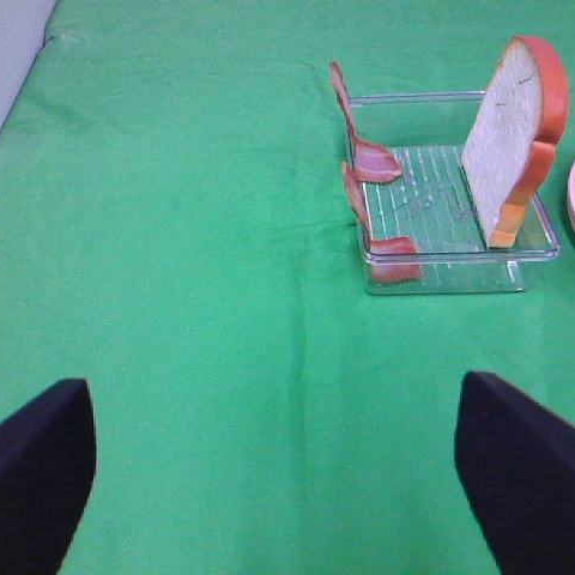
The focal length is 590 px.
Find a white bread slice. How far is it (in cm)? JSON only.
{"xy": [508, 155], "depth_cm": 43.2}
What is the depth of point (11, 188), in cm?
53.1
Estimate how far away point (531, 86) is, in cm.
40.0
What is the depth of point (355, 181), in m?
0.409
